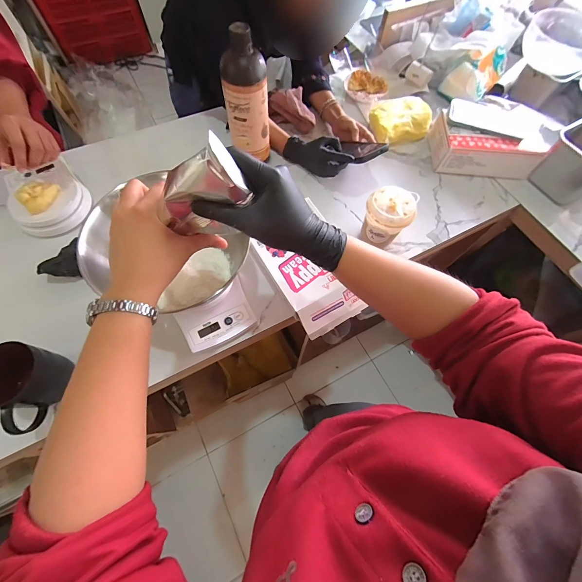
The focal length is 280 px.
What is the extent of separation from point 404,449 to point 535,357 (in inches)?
5.27

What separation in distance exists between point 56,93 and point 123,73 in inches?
20.60

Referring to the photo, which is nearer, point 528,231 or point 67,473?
point 67,473

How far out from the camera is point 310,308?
0.471 meters

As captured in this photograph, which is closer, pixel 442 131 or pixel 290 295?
pixel 290 295

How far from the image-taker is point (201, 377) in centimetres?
92.5

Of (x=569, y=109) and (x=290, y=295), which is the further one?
(x=569, y=109)

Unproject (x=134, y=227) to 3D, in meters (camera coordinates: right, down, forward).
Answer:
(-0.145, -0.059, 0.261)

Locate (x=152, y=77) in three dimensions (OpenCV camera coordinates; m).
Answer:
(-0.970, -1.493, 1.969)

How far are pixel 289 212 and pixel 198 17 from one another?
1.733 feet

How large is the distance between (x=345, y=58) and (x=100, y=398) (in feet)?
3.257

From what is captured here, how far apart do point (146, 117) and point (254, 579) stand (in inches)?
86.94

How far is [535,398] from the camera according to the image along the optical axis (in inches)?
8.56

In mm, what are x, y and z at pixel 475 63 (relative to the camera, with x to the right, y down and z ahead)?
(450, -556, 688)

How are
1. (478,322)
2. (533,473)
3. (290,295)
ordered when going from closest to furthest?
(533,473)
(478,322)
(290,295)

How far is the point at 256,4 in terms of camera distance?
53.0cm

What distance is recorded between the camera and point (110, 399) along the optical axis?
0.736 ft

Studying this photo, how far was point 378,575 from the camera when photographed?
0.555ft

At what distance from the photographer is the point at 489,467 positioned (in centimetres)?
19.3

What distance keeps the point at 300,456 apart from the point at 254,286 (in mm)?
295

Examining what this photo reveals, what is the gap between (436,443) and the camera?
0.221 metres

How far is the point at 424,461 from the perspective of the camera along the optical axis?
20.5cm

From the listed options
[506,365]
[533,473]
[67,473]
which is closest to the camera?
[533,473]
